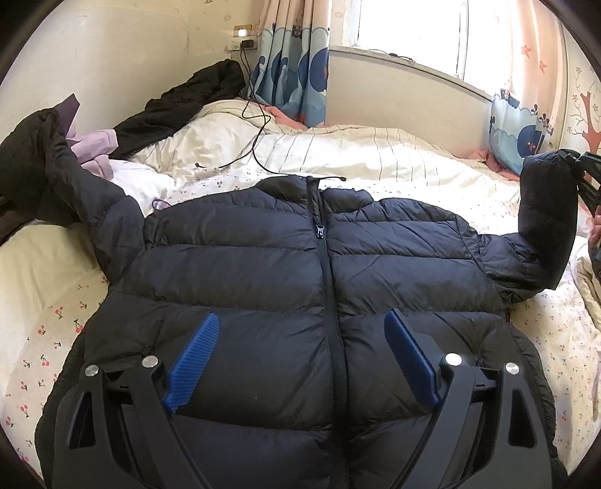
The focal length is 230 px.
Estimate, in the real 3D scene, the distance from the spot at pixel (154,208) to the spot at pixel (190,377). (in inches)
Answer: Roughly 16.9 in
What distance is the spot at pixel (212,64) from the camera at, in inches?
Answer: Roughly 25.8 in
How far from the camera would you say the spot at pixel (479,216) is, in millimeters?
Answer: Roughly 465 mm
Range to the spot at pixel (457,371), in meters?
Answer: Roughly 0.061 m
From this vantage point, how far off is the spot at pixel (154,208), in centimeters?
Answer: Roughly 39.8 cm
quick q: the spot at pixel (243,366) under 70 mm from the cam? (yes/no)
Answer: No
